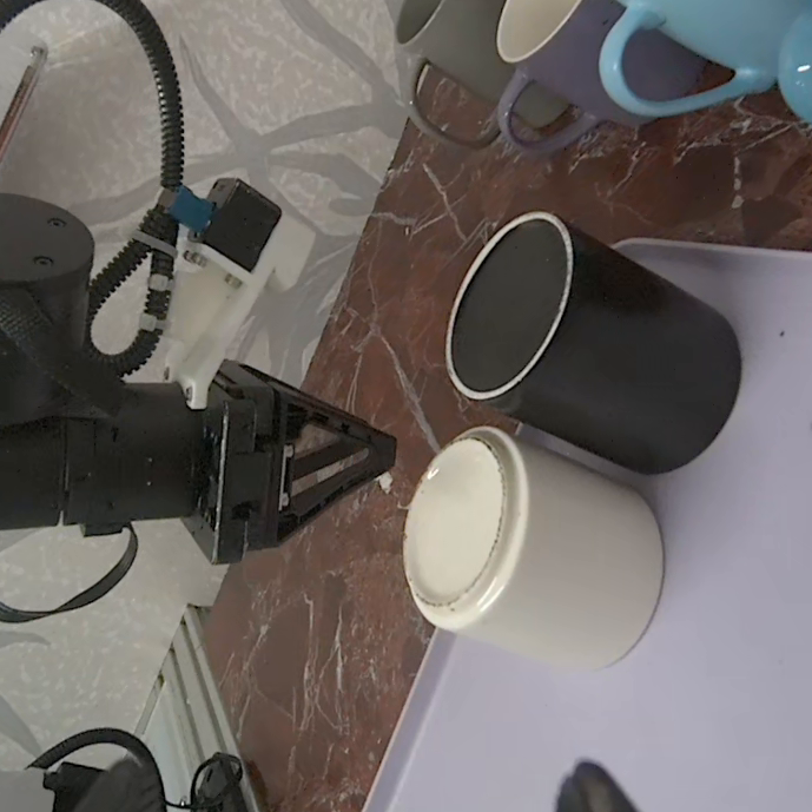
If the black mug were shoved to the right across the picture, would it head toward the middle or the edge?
The edge

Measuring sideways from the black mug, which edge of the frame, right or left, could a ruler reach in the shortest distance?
Right

